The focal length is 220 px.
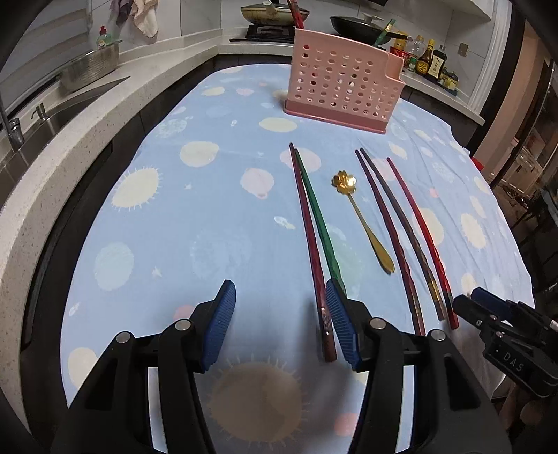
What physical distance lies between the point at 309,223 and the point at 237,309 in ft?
0.32

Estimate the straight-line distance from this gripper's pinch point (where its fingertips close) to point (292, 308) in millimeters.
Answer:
30

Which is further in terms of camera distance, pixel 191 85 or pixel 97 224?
pixel 191 85

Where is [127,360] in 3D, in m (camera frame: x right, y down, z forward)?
(-0.054, 0.048, 0.051)

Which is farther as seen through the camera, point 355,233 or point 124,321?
point 355,233

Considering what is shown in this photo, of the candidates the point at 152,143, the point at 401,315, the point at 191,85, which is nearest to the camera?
the point at 401,315

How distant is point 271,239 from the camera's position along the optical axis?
7.01 inches

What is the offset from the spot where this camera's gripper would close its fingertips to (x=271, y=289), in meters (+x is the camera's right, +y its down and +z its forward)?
(-0.006, 0.012, 0.023)

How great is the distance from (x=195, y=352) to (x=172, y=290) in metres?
0.09

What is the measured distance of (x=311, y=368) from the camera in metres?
0.12

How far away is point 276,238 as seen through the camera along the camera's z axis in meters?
0.18

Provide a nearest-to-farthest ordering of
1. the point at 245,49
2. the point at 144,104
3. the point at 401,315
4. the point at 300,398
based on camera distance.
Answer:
the point at 300,398
the point at 401,315
the point at 144,104
the point at 245,49

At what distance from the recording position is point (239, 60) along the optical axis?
0.60 metres

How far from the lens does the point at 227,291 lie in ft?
0.36

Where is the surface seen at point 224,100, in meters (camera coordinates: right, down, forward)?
(-0.099, -0.226, 0.326)

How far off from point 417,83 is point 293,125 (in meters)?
0.77

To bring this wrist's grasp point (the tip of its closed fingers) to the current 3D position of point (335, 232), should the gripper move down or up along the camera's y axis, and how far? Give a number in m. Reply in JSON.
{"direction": "up", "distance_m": 0.030}

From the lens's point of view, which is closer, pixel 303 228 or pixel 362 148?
pixel 303 228

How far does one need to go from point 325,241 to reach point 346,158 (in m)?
0.13

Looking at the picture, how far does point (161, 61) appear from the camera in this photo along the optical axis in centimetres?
38.5

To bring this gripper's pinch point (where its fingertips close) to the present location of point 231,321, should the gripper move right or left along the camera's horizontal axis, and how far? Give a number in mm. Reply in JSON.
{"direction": "left", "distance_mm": 33}

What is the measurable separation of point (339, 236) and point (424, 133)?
401 mm

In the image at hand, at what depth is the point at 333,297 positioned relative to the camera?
0.350ft

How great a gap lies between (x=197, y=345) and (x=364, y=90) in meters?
0.36

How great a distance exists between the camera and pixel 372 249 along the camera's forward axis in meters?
0.18

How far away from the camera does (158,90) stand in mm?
304

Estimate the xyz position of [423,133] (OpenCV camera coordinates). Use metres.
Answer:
(0.324, -0.208, 0.370)
